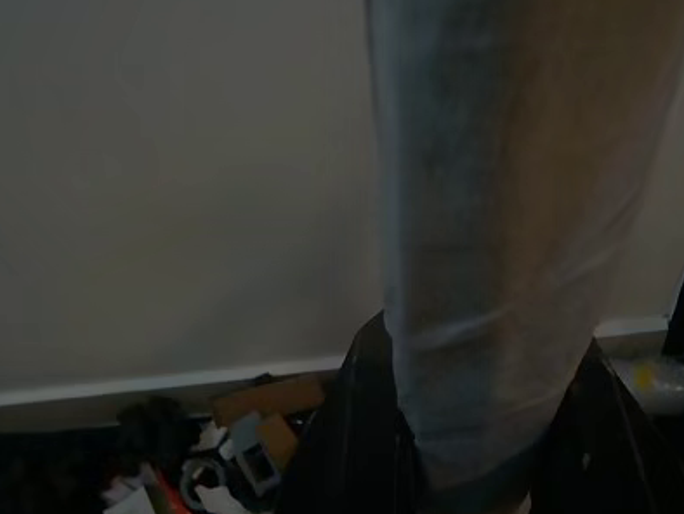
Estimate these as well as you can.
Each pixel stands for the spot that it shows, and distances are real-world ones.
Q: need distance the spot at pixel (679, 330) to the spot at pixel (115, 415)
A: 81 cm
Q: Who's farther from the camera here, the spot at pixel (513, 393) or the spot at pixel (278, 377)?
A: the spot at pixel (278, 377)
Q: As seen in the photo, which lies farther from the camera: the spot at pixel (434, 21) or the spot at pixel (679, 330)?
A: the spot at pixel (679, 330)
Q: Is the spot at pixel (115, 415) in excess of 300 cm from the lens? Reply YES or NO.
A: NO
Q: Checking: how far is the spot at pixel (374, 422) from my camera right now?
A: 7 cm
